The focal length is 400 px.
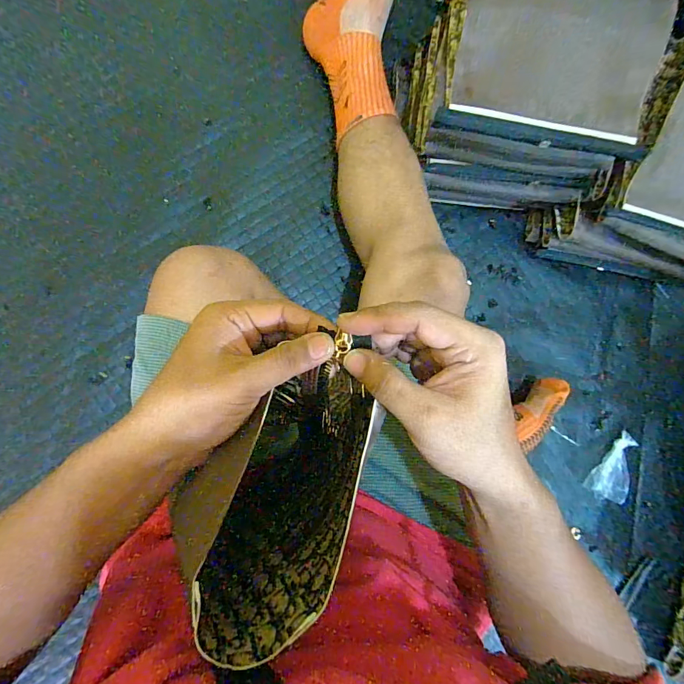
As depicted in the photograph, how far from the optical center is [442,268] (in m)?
0.446

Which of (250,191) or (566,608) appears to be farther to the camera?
(250,191)

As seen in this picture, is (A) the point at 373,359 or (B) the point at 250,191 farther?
(B) the point at 250,191

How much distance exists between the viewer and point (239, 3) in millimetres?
585

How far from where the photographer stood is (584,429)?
24.87 inches

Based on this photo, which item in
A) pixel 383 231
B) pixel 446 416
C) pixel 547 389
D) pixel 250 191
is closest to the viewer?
pixel 446 416

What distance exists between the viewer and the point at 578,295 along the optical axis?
63.7 cm

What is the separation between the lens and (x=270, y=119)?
626mm

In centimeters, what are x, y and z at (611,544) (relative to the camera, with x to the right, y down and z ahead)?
(41.8, 31.3, 62.5)

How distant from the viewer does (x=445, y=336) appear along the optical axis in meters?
0.223

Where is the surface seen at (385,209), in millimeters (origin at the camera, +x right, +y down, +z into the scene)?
(53, -163, 496)

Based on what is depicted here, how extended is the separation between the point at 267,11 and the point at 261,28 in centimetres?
2.3

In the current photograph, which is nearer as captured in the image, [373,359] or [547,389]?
[373,359]

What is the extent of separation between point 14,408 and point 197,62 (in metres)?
0.564

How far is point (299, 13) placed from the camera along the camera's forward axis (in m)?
0.596

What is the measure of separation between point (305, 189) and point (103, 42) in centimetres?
33.0

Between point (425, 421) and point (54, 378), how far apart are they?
0.556 meters

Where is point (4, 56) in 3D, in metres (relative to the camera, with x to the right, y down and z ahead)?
(-0.425, -0.360, 0.508)

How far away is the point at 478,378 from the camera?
0.221 metres

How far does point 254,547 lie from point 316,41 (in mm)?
669

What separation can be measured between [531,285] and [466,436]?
48.8 cm

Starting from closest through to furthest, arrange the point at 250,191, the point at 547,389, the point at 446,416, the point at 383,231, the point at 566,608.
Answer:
the point at 446,416
the point at 566,608
the point at 383,231
the point at 547,389
the point at 250,191

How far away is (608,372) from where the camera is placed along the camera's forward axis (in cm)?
65.0
